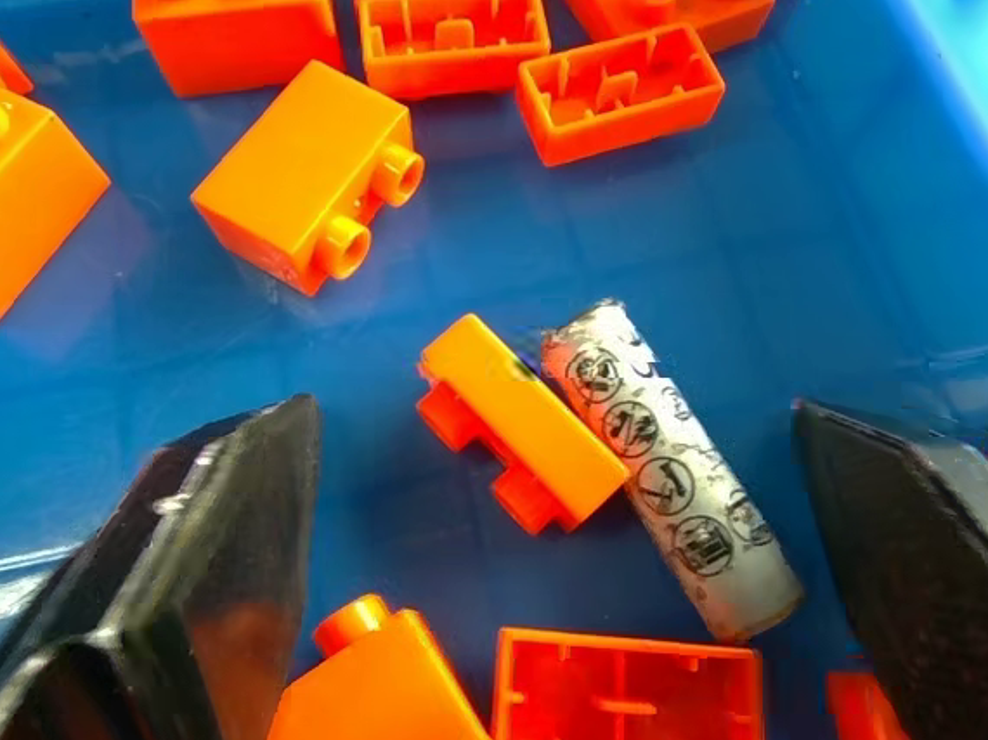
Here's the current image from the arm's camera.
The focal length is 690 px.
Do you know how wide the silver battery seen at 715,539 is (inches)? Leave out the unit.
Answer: 0.5
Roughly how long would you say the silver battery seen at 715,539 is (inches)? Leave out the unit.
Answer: 1.9
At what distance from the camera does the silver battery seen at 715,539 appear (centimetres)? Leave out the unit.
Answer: 9.1
